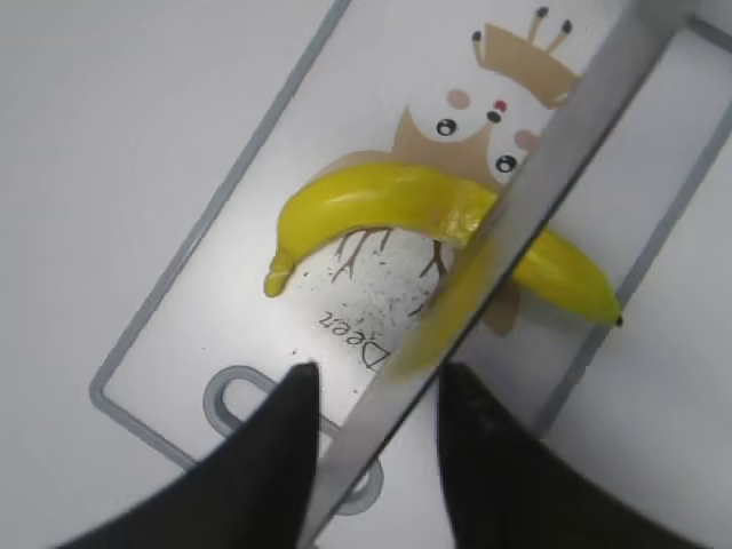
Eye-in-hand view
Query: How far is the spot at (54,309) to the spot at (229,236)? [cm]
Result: roughly 11.0 cm
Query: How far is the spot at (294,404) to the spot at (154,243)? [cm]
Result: roughly 25.2 cm
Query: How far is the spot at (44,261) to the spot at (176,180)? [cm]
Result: roughly 9.0 cm
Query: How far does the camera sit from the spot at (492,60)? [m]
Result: It's roughly 0.312 m from the lens.
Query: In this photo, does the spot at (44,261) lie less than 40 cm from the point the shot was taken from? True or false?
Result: True.
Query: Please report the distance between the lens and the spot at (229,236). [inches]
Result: 12.5 in from the camera.
